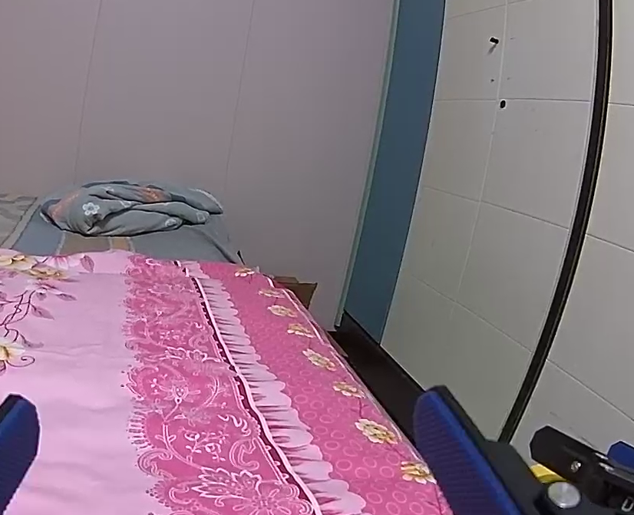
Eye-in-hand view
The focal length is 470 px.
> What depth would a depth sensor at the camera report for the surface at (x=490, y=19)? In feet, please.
4.3 ft
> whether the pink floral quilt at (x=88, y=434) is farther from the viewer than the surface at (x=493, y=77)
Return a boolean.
false
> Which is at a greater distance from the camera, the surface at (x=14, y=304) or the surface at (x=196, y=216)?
the surface at (x=196, y=216)
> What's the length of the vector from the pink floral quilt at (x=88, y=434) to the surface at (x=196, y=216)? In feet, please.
4.0 ft
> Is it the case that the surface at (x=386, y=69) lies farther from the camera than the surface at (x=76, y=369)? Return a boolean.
true
